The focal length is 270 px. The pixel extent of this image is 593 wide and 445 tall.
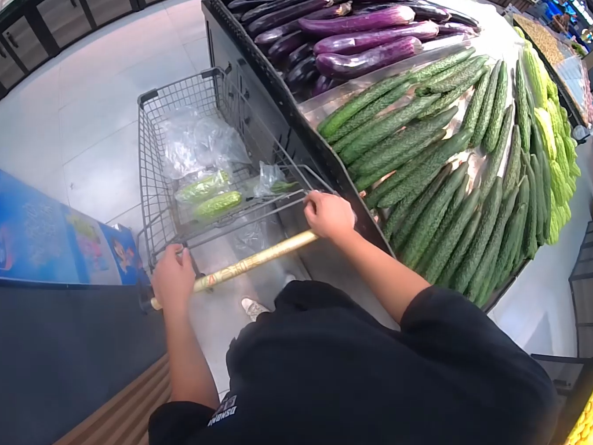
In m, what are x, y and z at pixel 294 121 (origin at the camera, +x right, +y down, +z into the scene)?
(-0.004, -0.277, 0.710)

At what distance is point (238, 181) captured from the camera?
1.049m

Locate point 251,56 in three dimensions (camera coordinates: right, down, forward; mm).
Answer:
(-140, -528, 736)

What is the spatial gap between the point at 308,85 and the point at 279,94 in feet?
0.326

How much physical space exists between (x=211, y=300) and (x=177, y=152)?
72.4 centimetres

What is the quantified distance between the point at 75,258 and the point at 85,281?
0.079m

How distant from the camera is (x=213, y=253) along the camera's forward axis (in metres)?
1.364

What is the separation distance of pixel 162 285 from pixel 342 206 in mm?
387

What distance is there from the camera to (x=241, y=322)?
1239mm

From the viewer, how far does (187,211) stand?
0.988 meters

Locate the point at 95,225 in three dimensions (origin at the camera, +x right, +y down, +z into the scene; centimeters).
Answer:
(-81.7, 1.5, 87.4)

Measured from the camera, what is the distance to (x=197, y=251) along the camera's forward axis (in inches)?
52.74

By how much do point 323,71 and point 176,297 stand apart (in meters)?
0.594

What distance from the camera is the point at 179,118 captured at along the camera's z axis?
3.152 feet

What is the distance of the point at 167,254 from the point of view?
481 mm

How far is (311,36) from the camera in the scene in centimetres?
62.3

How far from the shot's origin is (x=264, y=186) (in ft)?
2.831
